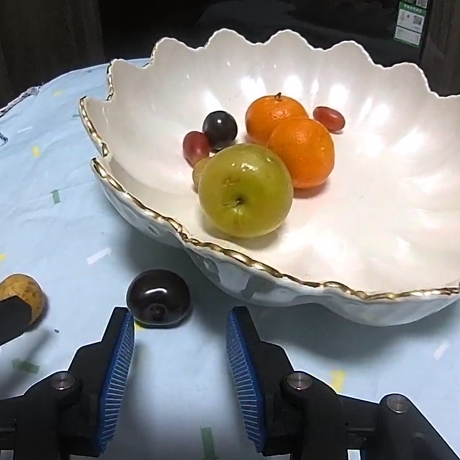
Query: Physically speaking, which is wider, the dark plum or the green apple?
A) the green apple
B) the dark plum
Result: A
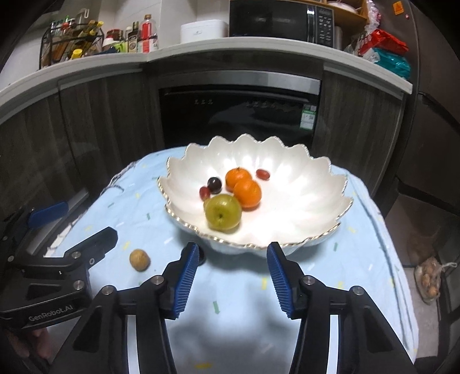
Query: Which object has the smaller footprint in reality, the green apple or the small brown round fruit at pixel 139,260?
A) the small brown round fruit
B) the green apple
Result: A
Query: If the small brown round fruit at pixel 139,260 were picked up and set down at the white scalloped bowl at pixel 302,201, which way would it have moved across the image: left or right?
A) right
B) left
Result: A
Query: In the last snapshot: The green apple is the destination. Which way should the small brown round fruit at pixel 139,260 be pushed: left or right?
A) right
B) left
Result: A
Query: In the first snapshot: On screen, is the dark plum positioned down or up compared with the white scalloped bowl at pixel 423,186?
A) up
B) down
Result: B
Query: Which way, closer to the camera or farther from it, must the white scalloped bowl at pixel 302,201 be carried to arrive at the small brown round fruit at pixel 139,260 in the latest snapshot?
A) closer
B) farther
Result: A
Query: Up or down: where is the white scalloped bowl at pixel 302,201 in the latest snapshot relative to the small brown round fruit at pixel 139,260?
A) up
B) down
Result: A
